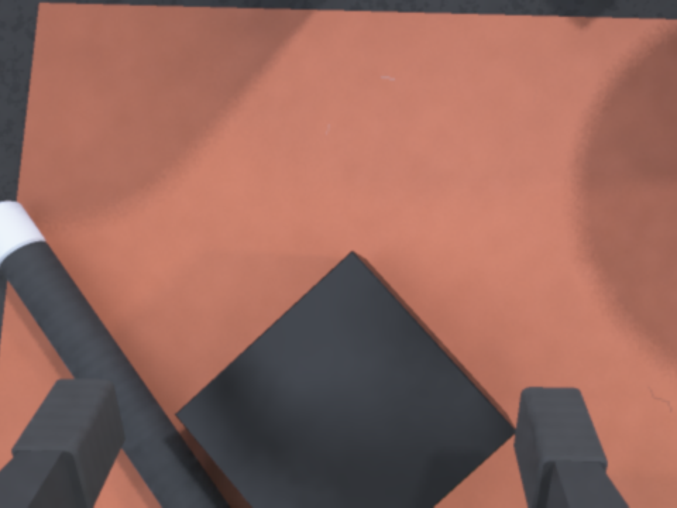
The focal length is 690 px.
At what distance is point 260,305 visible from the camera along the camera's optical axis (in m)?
0.178

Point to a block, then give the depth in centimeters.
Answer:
(346, 405), 14.6 centimeters

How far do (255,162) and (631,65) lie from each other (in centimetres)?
9.8

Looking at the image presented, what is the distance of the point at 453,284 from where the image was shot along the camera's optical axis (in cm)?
17.1

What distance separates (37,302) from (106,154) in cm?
4.3

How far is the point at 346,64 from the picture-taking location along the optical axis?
0.180 meters

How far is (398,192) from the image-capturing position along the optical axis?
0.175 meters

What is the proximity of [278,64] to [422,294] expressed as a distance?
0.071 m

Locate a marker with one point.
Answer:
(95,356)

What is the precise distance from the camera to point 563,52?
171 mm

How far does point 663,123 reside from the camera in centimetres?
16.6

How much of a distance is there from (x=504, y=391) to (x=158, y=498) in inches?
3.42

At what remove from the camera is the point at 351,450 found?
0.145m

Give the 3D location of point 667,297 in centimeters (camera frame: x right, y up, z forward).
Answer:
(7.9, -1.0, 16.3)

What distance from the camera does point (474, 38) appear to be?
17.5 centimetres

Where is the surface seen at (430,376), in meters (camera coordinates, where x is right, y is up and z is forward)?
(0.019, -0.026, 0.144)
